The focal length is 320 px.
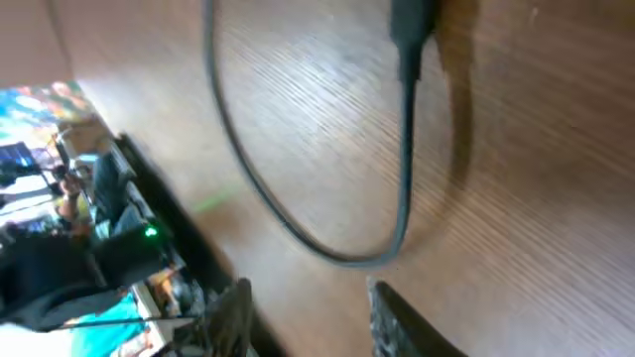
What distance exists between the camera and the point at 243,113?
0.620 feet

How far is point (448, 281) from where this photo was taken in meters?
0.12

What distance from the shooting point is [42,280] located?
0.30m

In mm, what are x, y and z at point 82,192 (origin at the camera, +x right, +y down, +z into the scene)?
(-1578, 106, 2172)

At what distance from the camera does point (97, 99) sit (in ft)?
1.91

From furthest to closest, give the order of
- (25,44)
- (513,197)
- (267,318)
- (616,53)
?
(25,44)
(267,318)
(513,197)
(616,53)

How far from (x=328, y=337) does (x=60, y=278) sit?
26.8 centimetres

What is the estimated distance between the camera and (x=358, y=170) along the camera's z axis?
0.435 feet

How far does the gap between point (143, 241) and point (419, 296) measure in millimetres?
333

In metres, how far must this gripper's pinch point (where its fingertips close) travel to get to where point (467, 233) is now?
0.05

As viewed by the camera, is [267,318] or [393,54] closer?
[393,54]

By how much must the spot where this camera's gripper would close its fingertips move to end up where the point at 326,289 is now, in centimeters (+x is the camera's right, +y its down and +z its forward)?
(0.7, 3.1, 9.3)

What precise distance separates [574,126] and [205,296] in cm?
33.9

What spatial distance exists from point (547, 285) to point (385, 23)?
0.300ft

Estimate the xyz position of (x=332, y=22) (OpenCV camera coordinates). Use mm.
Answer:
(7, -56, 116)

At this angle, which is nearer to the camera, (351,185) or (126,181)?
(351,185)

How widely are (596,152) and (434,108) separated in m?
0.04

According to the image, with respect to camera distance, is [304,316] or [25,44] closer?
[304,316]

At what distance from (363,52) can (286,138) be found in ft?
0.22

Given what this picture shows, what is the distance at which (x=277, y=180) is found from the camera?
187 mm

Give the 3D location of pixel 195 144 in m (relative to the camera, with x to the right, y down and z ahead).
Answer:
(-0.100, -0.028, 0.270)

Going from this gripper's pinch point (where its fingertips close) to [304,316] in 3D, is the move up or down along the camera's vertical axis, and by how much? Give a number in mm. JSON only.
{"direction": "down", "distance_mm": 64}

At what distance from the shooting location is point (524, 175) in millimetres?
86

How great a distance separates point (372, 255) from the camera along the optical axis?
14.5 centimetres

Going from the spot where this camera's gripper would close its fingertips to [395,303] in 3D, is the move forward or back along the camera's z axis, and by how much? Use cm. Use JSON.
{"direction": "back", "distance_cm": 1.9}

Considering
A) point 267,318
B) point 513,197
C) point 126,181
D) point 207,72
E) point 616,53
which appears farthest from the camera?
point 126,181

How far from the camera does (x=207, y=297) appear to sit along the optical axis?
33.2cm
